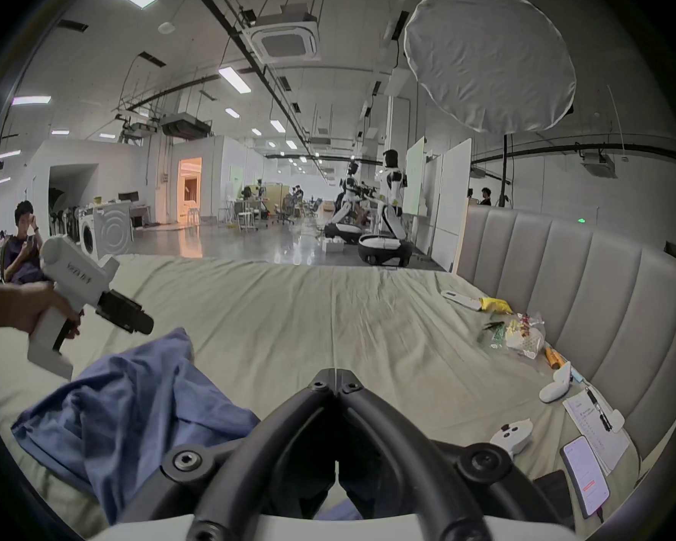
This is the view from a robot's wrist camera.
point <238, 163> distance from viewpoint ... 6.37 m.
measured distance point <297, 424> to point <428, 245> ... 3.76 m.
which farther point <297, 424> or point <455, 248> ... Point <455, 248>.
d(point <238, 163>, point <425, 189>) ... 6.11 m.
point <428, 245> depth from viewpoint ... 3.45 m.
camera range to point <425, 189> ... 3.70 m.
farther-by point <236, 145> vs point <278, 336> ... 5.67 m.
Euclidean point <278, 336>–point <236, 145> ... 7.90 m.
